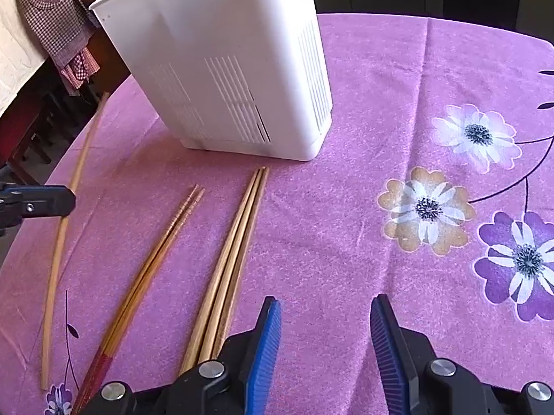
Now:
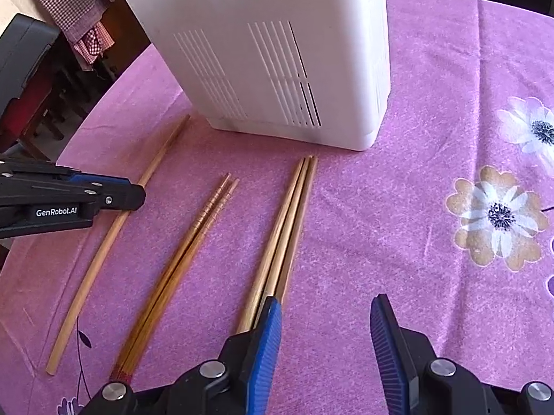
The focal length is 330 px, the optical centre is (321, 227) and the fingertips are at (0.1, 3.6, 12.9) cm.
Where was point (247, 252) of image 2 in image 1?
[210, 249]
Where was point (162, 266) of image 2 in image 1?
[140, 264]
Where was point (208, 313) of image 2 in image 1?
[176, 300]
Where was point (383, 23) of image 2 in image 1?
[319, 54]
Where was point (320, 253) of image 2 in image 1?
[269, 247]
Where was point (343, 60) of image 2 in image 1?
[280, 85]
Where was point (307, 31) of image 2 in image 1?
[250, 65]
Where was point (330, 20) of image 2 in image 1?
[267, 53]
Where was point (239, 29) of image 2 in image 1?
[198, 63]
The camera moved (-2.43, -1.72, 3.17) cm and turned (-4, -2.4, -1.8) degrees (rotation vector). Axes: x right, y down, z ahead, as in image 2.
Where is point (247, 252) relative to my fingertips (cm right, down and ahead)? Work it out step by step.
In image 1: (210, 249)
Lens distortion: small
With the camera's turn undone = (210, 249) rotated by (4, 2.4, 1.8) degrees = (225, 223)
Disparity in y = 223 - 252 = -29 px
Pixels from centre = 223 - 227 = -4 px
Depth = (focal length · move down - pixels from centre · move ahead) / disparity = (330 · (-1.72) - (-4) · 3.17) / (-29) = (-567.6 - (-12.68)) / (-29) = -554.92 / (-29) = 19.1 cm
Right of the camera = (x - centre x) · depth / focal length = (247 - 321) · 19.1 / 330 = -4.3 cm
Down from the camera = (y - centre y) · depth / focal length = (252 - 227) · 19.1 / 330 = 1.4 cm
Offset = (right, down, depth) - fingertips = (-4.3, 1.4, 19.1) - (0.1, 3.6, 12.9) = (-4.4, -2.2, 6.2) cm
Between the fingers? no
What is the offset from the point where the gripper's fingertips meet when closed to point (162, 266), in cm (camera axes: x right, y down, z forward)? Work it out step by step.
In image 1: (140, 264)
Lens distortion: noticeable, but triangulation still works here
With the camera's turn undone = (140, 264) rotated by (4, 2.4, 1.8) degrees = (158, 235)
Disparity in y = 235 - 266 = -31 px
Pixels from centre = 235 - 227 = 8 px
Depth = (focal length · move down - pixels from centre · move ahead) / disparity = (330 · (-1.72) - 8 · 3.17) / (-31) = (-567.6 - 25.36) / (-31) = -592.96 / (-31) = 19.1 cm
Right of the camera ≈ -10.1 cm
Down from the camera ≈ 2.5 cm
Offset = (right, down, depth) - fingertips = (-10.1, 2.5, 19.1) - (0.1, 3.6, 12.9) = (-10.2, -1.1, 6.2) cm
Between the fingers? no
